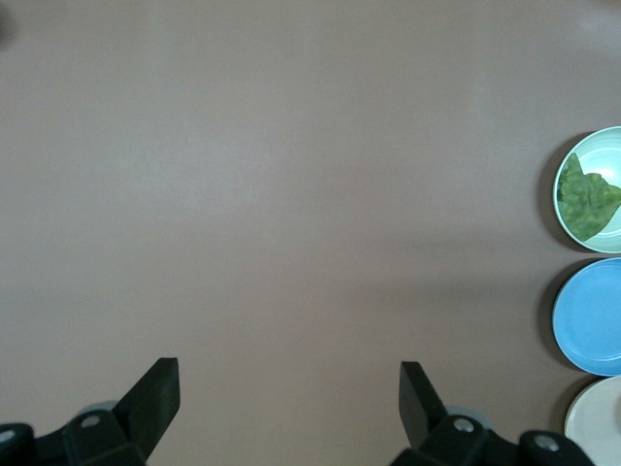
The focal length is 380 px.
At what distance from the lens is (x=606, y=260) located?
0.601 m

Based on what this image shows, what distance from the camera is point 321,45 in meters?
0.596

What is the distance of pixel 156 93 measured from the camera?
60.5cm

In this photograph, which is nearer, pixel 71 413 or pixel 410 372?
pixel 410 372

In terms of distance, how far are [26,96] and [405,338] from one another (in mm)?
741

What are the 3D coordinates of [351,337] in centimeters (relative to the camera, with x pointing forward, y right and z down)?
(63.7, 6.5, 16.9)

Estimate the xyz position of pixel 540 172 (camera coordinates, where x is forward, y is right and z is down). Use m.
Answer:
(0.610, 0.372, -0.106)

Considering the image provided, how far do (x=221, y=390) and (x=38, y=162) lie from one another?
49.0 centimetres

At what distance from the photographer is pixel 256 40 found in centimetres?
59.7

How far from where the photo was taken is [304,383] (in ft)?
2.116

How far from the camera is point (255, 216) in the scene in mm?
620

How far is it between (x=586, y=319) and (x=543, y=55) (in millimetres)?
439

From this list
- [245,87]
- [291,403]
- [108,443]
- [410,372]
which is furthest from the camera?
[291,403]

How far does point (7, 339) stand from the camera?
2.114ft

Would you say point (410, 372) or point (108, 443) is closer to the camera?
point (108, 443)

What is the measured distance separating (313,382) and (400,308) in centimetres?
19.6

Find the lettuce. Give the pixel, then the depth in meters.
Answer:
(588, 205), 0.602 meters

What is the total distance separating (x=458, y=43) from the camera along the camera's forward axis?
1.948ft
